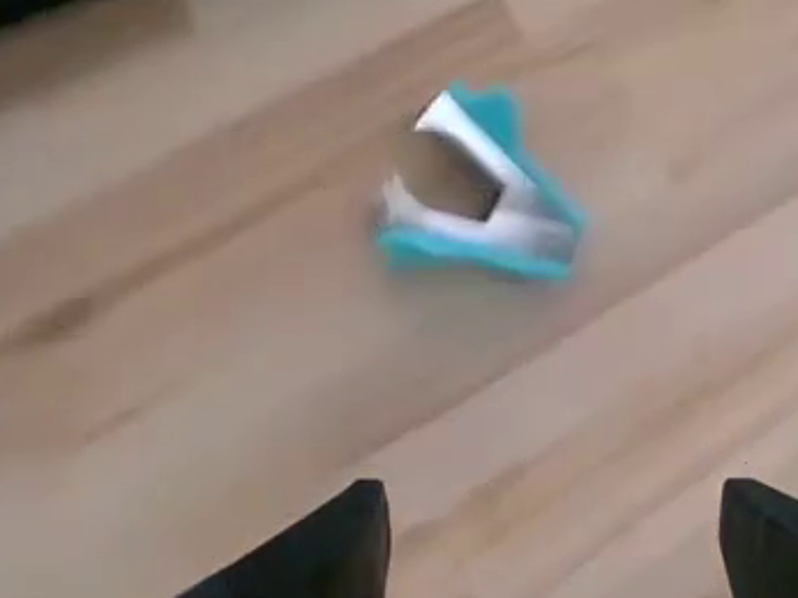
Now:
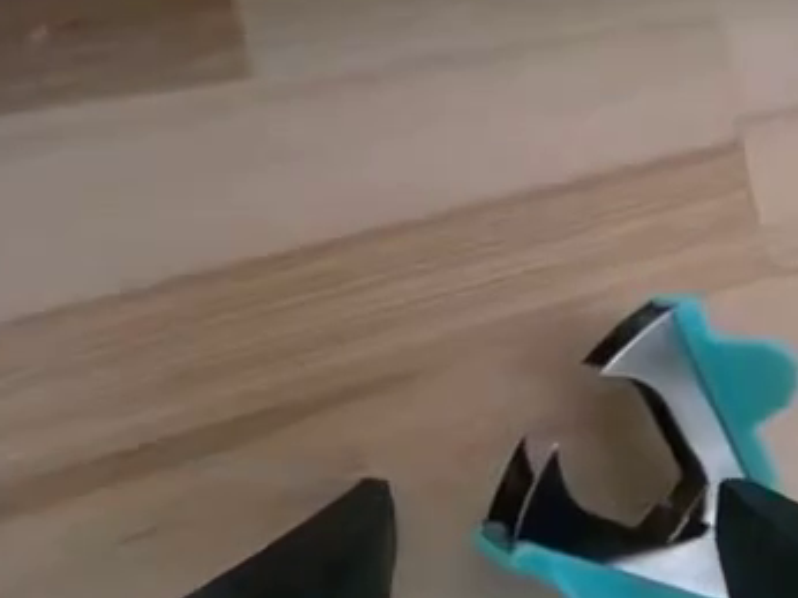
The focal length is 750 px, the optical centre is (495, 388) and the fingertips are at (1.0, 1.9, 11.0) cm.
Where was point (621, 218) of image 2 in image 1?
[432, 56]
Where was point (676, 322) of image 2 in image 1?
[451, 95]
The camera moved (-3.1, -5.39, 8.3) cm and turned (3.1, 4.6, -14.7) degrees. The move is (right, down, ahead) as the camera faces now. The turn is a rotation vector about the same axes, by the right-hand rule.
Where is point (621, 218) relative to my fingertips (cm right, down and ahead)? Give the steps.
Same point in image 1: (432, 56)
Lens distortion: small
Corrected for the turn = (432, 56) rotated by (-3.1, -4.6, 14.7) degrees = (454, 89)
Parallax in x = 454 - 621 = -167 px
Pixels from centre = 454 - 495 = -41 px
Depth = (focal length * move right - pixels from centre * move ahead) / parallax = (750 * (-3.1) - (-41) * 8.3) / (-167) = (-2325 - (-340.3)) / (-167) = -1984.7 / (-167) = 11.9 cm
Right of the camera = (x - centre x) * depth / focal length = (621 - 495) * 11.9 / 750 = 2.0 cm
Down from the camera = (y - centre y) * depth / focal length = (218 - 388) * 11.9 / 750 = -2.7 cm
From the fingertips = (right, down, depth) - fingertips = (2.0, -2.7, 11.9) - (1.0, 1.9, 11.0) = (1.0, -4.6, 0.9) cm
Would closing now pinch that exact spot? no
